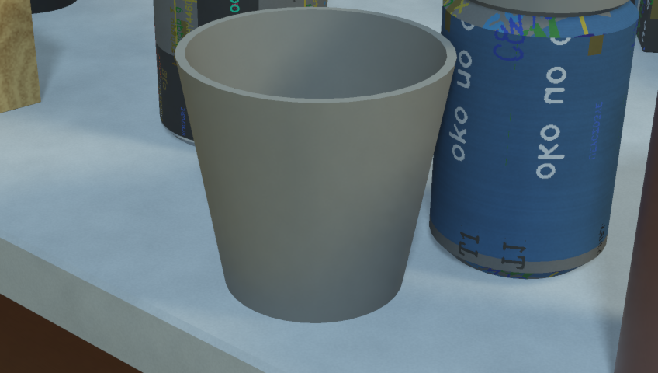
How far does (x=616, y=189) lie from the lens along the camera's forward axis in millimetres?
450

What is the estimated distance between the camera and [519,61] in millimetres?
347

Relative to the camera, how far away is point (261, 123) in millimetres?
320

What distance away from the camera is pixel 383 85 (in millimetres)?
388

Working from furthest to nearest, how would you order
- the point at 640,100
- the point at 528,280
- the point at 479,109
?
the point at 640,100 → the point at 528,280 → the point at 479,109

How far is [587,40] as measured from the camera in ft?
1.13

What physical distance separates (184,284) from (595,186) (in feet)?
0.46

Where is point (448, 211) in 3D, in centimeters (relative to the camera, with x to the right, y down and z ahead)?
(4.1, 0.9, 38.7)

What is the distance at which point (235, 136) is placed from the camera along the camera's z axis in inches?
12.90

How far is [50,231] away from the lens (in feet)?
1.35

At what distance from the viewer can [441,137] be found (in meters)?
0.38

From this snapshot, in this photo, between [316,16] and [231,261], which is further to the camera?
[316,16]

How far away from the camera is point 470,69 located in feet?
1.18

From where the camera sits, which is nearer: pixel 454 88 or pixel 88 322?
pixel 454 88

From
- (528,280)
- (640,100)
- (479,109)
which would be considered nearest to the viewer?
(479,109)

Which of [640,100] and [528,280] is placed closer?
[528,280]

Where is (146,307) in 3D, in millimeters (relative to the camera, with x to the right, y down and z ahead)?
(-60, 40, 370)

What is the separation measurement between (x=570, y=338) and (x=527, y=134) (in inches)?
2.59

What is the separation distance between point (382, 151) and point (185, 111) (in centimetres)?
16.2

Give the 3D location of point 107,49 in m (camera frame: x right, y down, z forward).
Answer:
(-0.116, -0.072, 0.589)

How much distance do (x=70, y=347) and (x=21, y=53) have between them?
3.233ft

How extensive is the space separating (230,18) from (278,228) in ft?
0.27

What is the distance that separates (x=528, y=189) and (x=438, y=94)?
5.2cm
